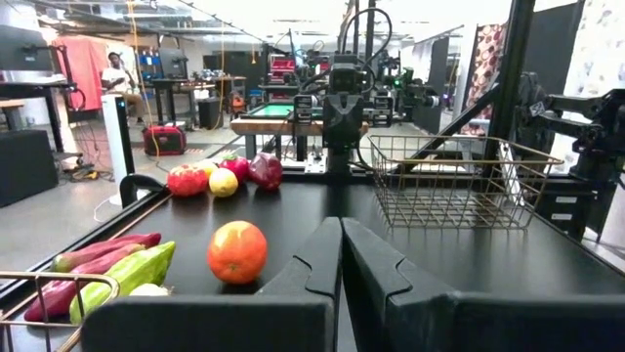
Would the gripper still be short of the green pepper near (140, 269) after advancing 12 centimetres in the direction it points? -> Yes.
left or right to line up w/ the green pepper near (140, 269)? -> Left, no doubt.
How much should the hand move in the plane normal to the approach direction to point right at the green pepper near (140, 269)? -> Shift 20.1 centimetres left and 15.4 centimetres down.
